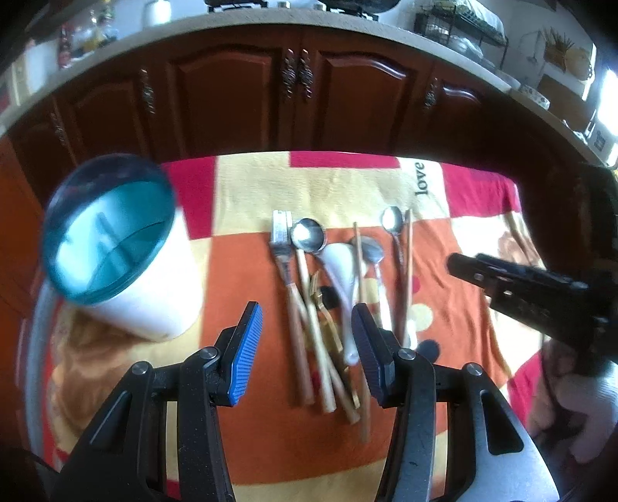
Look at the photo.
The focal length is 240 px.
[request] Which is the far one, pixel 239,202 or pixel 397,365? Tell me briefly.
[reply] Probably pixel 239,202.
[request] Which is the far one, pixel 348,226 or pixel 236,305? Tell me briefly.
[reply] Probably pixel 348,226.
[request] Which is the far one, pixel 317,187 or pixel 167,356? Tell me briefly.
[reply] Probably pixel 317,187.
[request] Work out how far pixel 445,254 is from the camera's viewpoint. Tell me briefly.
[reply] 28.9 cm or so.
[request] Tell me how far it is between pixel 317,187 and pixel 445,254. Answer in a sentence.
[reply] It comes to 19.8 cm.
